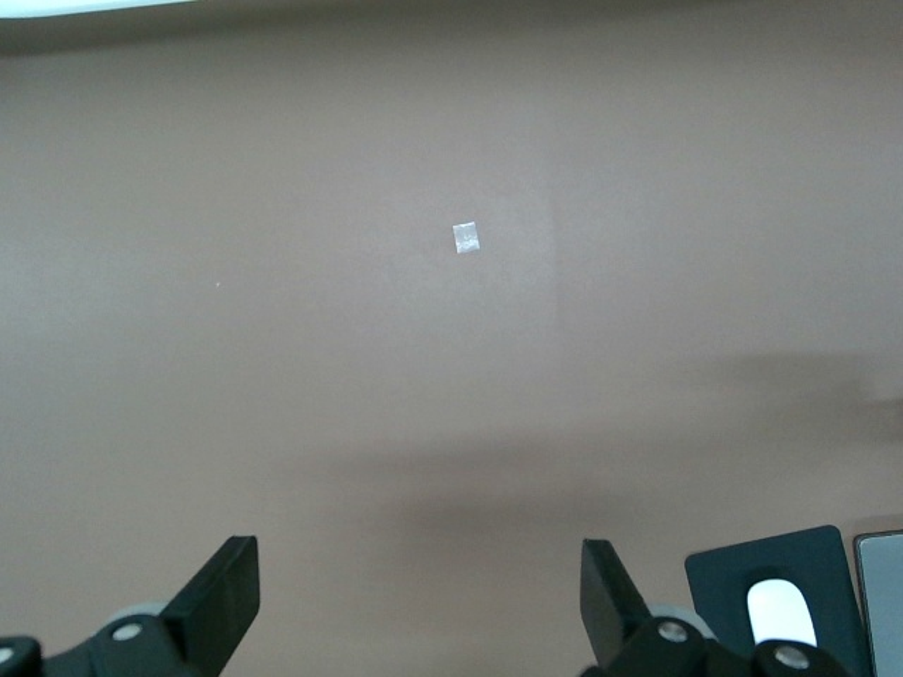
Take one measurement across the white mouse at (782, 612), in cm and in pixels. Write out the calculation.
Real span ≈ 5.8 cm
Endpoints: (748, 612), (809, 612)
Apparent span = 809 − 748 = 61 px
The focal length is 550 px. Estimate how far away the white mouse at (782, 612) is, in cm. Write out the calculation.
Distance = focal length × real span ÷ apparent span = 550 × 5.8 ÷ 61 = 52.3 cm
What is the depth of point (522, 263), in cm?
57.2
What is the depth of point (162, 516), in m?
0.618
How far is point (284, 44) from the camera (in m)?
0.580
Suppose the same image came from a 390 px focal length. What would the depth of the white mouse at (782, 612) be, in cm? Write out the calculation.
Distance = focal length × real span ÷ apparent span = 390 × 5.8 ÷ 61 = 37.1 cm
